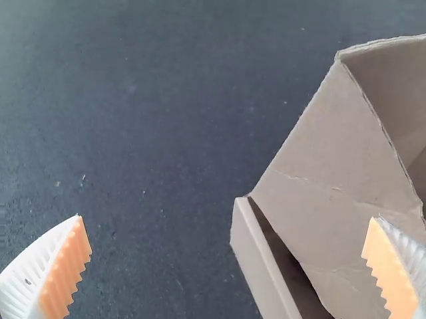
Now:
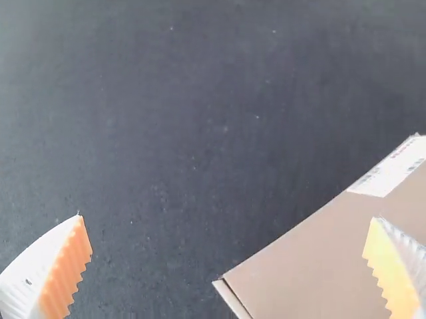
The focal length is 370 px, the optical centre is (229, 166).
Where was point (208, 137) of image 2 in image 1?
[232, 115]
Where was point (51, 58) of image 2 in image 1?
[71, 27]
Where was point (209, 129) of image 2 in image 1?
[233, 108]
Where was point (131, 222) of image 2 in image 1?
[144, 191]
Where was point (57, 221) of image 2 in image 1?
[59, 185]
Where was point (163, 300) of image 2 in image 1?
[172, 276]
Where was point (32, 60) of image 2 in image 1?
[50, 27]
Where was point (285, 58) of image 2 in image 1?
[310, 54]
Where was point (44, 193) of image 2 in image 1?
[48, 154]
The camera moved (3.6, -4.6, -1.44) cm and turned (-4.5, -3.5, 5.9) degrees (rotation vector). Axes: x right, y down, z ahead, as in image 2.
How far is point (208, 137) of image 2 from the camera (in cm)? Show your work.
Match in image 1: (232, 115)
Lens distortion: small
Without the rotation = (232, 115) rotated by (4.5, 3.5, -5.9) degrees = (248, 84)
Parallax in y = 84 - 137 = -53 px
Pixels from centre = 84 - 166 = -82 px
Depth = (focal length * move down - pixels from centre * move ahead) / parallax = (370 * (-4.6) - (-82) * (-1.44)) / (-53) = (-1702 - 118.08) / (-53) = -1820.08 / (-53) = 34.3 cm
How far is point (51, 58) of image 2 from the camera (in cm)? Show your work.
Match in image 1: (71, 27)
Lens distortion: too large to triangulate
Depth ≈ 40.6 cm
